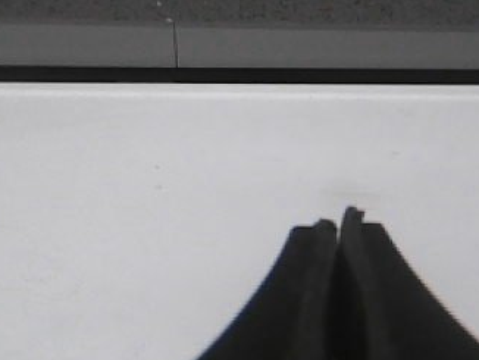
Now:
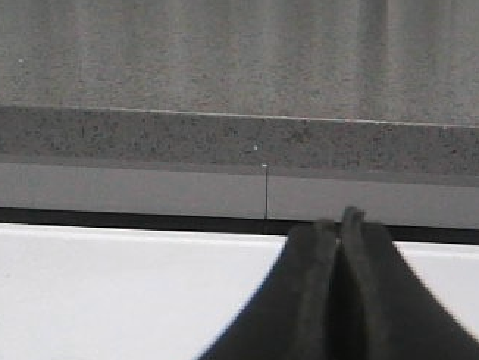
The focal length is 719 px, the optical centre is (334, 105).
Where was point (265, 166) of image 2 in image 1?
[169, 21]
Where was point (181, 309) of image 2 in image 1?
[99, 168]
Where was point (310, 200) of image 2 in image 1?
[219, 48]
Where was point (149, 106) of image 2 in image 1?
out of view
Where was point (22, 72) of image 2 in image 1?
out of view
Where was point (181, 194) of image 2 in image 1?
[88, 47]
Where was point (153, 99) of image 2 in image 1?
out of view
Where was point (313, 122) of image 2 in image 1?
out of view
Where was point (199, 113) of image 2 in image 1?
out of view
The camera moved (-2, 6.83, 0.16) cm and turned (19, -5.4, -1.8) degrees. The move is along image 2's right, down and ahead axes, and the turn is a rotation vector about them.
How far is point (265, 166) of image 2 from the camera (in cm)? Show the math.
Same point in image 1: (169, 21)
Lens distortion: small
Without the rotation = (169, 21) rotated by (-19, 5.4, 1.8) degrees = (237, 258)
Shift in y = 258 - 166 = 92 px
Pixels from centre = 258 - 105 = 153 px
Depth = (focal length * move down - pixels from centre * move ahead) / shift = (719 * 6.83 - 153 * 0.16) / 92 = (4910.77 - 24.48) / 92 = 4886.29 / 92 = 53.1 cm
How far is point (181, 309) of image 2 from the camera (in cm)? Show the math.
Same point in image 1: (99, 168)
Lens distortion: small
Without the rotation = (99, 168) rotated by (-19, 5.4, 1.8) degrees = (150, 413)
Shift in y = 413 - 309 = 104 px
Pixels from centre = 413 - 105 = 308 px
Depth = (focal length * move down - pixels from centre * move ahead) / shift = (719 * 6.83 - 308 * 0.16) / 104 = (4910.77 - 49.28) / 104 = 4861.49 / 104 = 46.7 cm
